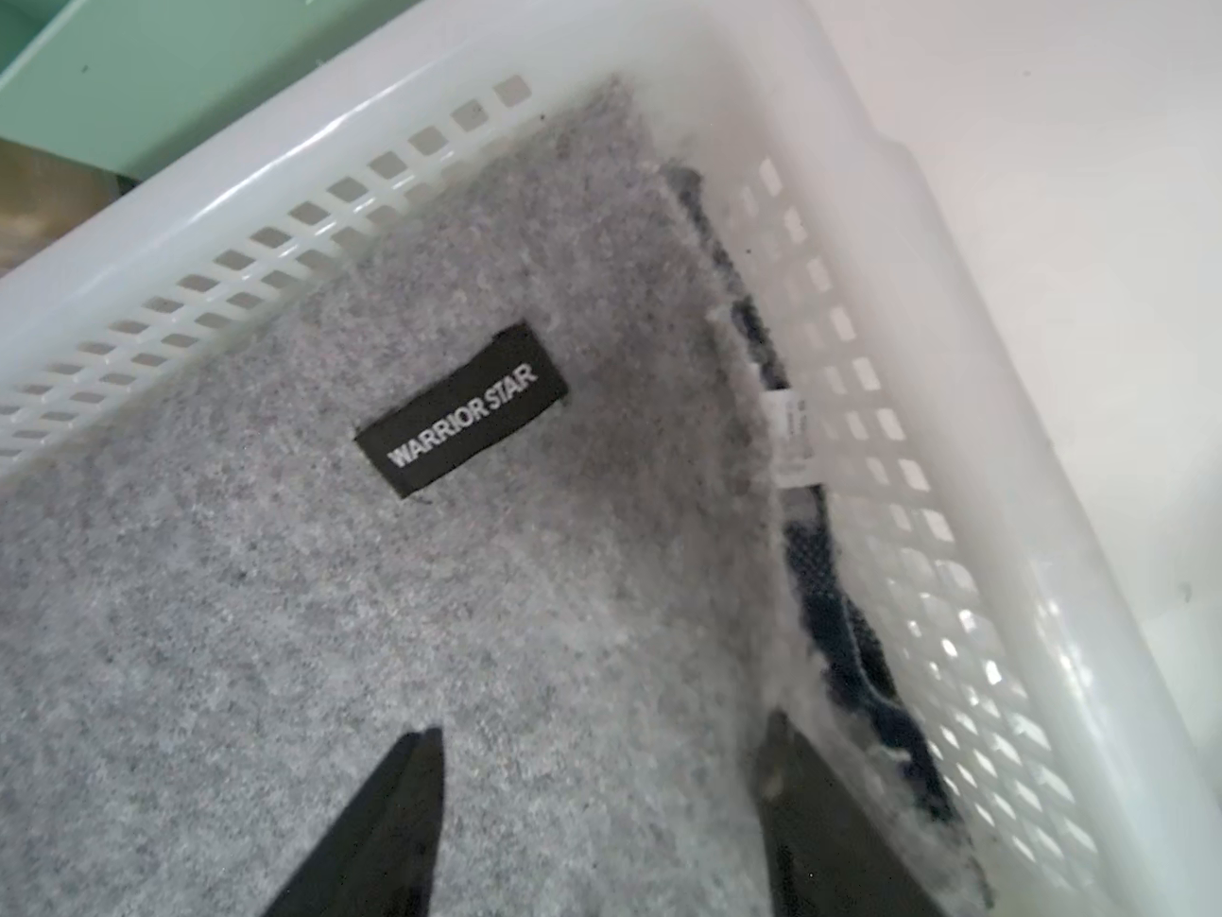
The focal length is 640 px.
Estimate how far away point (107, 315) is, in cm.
14.4
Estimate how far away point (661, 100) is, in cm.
13.5
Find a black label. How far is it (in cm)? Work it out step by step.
Location: (507, 385)
Endpoints: (379, 472), (546, 354)
Size in pixels = √((546 − 379)² + (472 − 354)²) = 204 px
Real size ≈ 4.7 cm
Distance from the camera = focal length × real size / size in pixels = 640 × 4.7 / 204 = 14.7 cm
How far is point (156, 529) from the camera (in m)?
0.15
